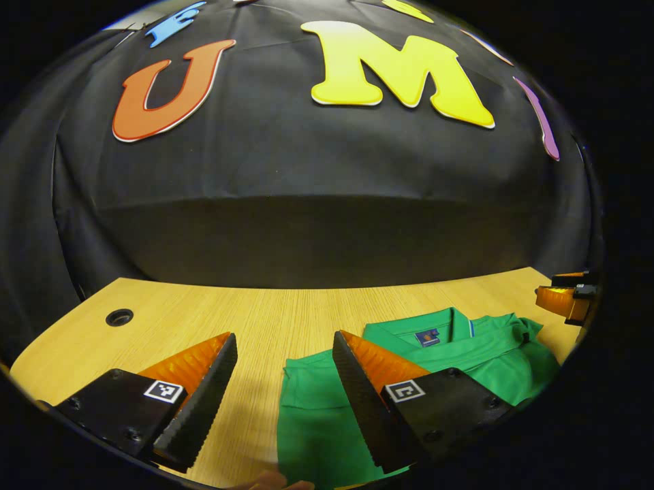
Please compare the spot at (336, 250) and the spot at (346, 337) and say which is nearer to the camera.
spot at (346, 337)
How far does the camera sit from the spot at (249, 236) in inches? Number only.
11.4
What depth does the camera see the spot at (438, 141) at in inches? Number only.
10.3
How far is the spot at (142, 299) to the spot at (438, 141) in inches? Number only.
21.5
